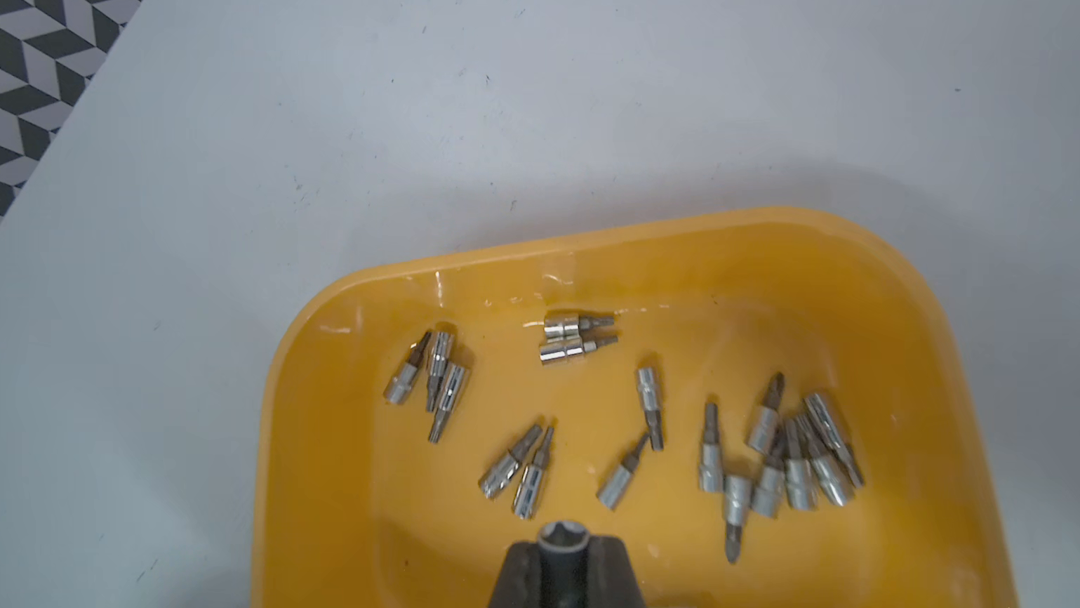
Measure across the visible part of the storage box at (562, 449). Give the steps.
Real span ≈ 23.8 cm
Opposite edges: (260, 449), (982, 449)
Span in pixels = 982 - 260 = 722 px
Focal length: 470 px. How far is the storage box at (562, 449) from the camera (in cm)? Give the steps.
Distance = focal length × real span / span in pixels = 470 × 23.8 / 722 = 15.5 cm
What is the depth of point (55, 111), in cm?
36.8
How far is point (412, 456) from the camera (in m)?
0.232
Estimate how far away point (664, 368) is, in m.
0.217
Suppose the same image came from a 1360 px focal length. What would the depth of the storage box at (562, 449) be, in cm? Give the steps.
Distance = focal length × real span / span in pixels = 1360 × 23.8 / 722 = 44.8 cm
